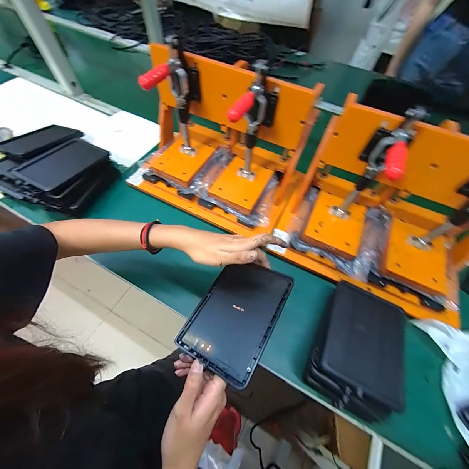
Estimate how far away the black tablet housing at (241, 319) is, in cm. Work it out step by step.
Endpoints: (259, 265), (207, 369)
Real span ≈ 17.1 cm
Apparent span = √((259 - 207)² + (369 - 265)²) = 116 px
Focal length ≈ 220 px
Distance = focal length · real span / apparent span = 220 · 17.1 / 116 = 32.4 cm
